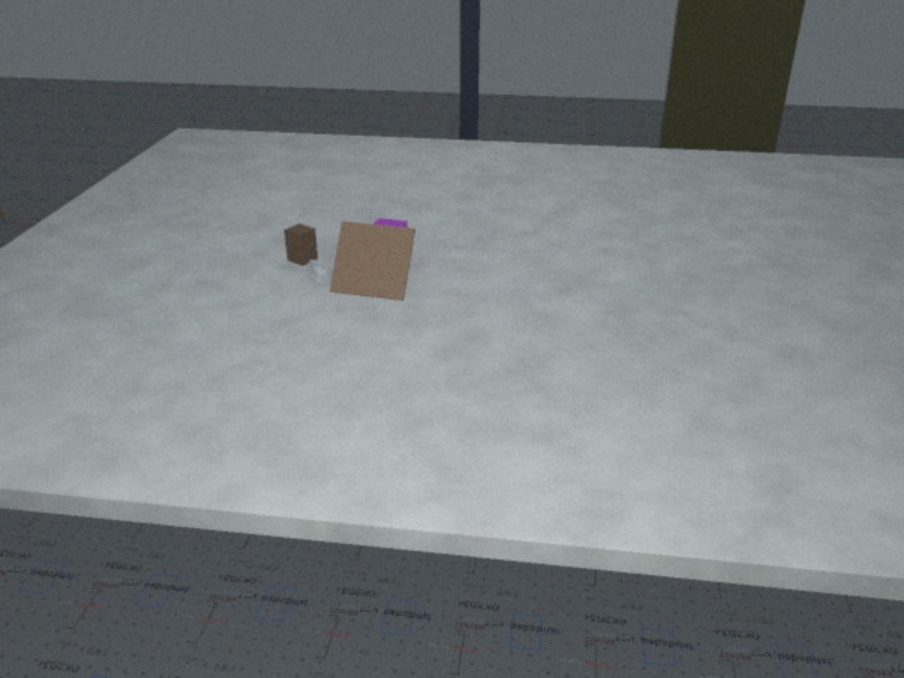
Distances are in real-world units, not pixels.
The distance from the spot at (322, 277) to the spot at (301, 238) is 8 centimeters.
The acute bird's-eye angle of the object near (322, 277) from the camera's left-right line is 66°.
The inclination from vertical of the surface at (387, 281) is 39°.
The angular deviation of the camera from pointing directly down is 60°.
